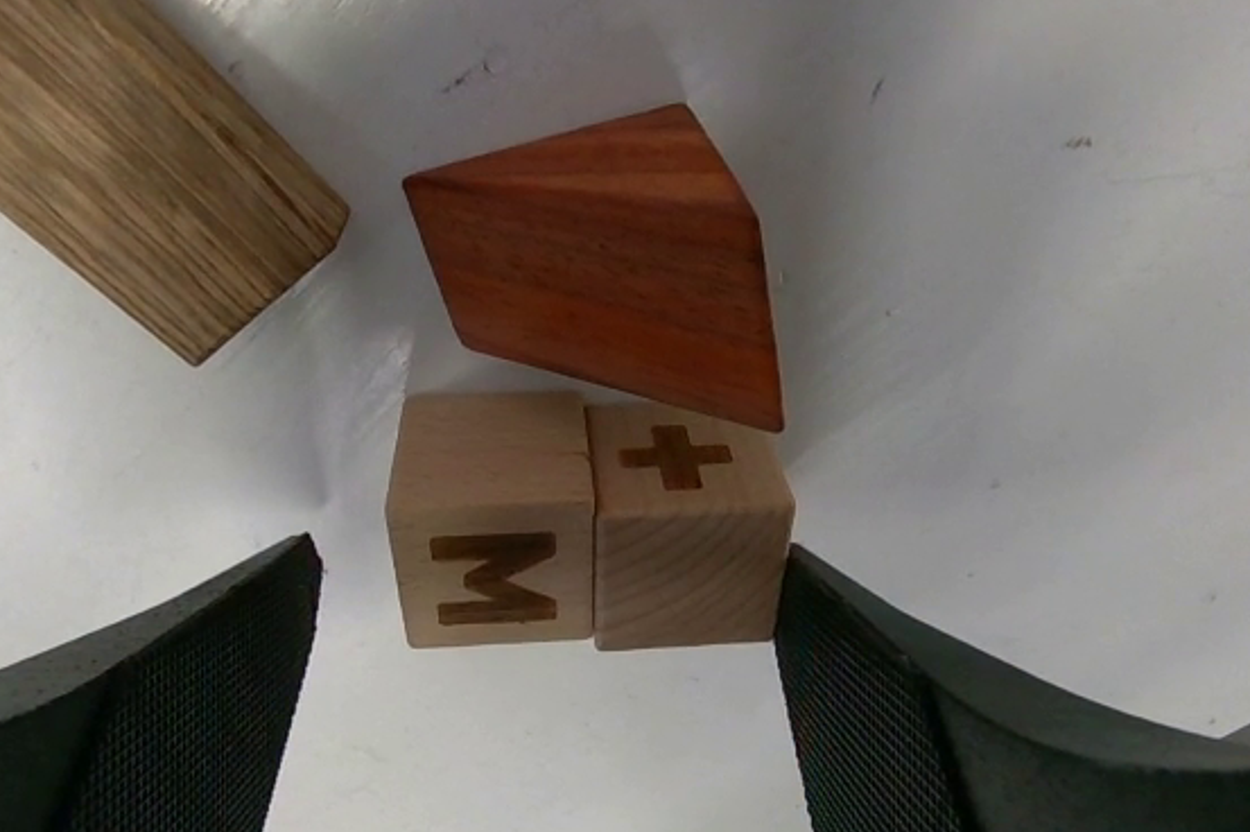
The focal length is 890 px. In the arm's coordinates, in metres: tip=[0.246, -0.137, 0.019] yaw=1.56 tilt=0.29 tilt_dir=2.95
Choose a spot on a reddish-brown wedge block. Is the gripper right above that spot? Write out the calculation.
Reddish-brown wedge block: pixel (595, 252)
Spot straight below the gripper: (540, 553)
Error right in the image ≈ 0.007 m
Error up in the image ≈ 0.057 m
Image right, in the arm's axes = (cos(yaw), sin(yaw)) = (cos(1.56), sin(1.56)) = (0.011, 1.000)
Image up, in the arm's axes = (-sin(yaw), cos(yaw)) = (-1.000, 0.011)
Move = error right × image right + error up × image up = 0.007 × (0.011, 1.000) + 0.057 × (-1.000, 0.011) = (-0.057, 0.008) m
Goal = tip + move = (0.246, -0.137) + (-0.057, 0.008) = (0.189, -0.129) m
Distance to move = √((-0.057)² + 0.008²) = 0.058 m
Lined up (within 0.02 m)? 0.058 ≥ 0.02, so no
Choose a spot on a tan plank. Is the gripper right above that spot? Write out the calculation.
Tan plank: pixel (7, 48)
Spot straight below the gripper: (540, 553)
Error right in the image ≈ -0.060 m
Error up in the image ≈ 0.079 m
Image right, in the arm's axes = (cos(yaw), sin(yaw)) = (cos(1.56), sin(1.56)) = (0.011, 1.000)
Image up, in the arm's axes = (-sin(yaw), cos(yaw)) = (-1.000, 0.011)
Move = error right × image right + error up × image up = -0.060 × (0.011, 1.000) + 0.079 × (-1.000, 0.011) = (-0.080, -0.059) m
Goal = tip + move = (0.246, -0.137) + (-0.080, -0.059) = (0.166, -0.196) m
Distance to move = √((-0.080)² + (-0.059)²) = 0.099 m
Lined up (within 0.02 m)? 0.099 ≥ 0.02, so no
